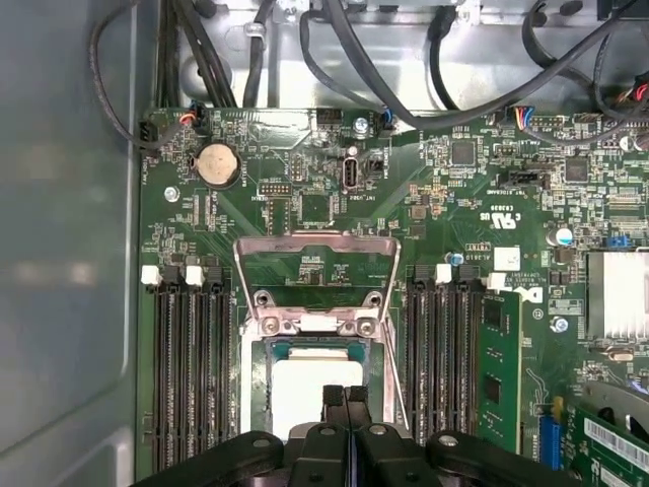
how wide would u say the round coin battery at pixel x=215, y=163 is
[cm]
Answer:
2.1 centimetres
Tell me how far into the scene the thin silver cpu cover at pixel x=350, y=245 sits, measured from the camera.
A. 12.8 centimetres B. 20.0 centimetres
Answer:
B.
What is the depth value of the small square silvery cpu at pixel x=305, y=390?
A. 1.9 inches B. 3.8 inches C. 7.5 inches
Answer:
C.
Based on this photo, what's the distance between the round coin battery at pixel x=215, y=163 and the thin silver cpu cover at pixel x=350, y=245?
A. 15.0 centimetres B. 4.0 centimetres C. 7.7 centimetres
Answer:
C.
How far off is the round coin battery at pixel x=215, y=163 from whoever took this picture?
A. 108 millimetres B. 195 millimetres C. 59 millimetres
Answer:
B.
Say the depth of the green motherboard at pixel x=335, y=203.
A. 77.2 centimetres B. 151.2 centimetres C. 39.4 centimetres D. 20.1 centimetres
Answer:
D.
